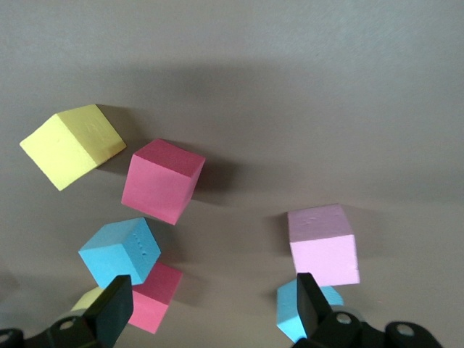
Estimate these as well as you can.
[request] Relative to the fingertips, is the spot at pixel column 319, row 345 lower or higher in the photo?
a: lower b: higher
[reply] a
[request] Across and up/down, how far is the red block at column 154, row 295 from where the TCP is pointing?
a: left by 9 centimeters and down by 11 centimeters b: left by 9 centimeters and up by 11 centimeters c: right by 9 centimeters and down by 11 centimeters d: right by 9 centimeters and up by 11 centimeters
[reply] a
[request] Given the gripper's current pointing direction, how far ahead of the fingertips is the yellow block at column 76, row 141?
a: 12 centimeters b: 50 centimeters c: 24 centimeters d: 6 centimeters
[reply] a
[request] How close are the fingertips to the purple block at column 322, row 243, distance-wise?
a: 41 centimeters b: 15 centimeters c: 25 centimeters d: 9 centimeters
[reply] b
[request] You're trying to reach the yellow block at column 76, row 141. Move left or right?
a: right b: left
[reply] b
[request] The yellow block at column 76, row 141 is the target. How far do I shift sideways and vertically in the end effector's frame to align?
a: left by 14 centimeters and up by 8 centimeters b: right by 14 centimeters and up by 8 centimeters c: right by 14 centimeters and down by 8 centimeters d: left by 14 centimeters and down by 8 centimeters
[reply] a
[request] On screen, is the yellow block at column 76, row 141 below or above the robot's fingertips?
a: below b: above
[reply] b
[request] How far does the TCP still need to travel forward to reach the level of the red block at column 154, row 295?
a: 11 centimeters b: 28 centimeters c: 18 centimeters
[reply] c
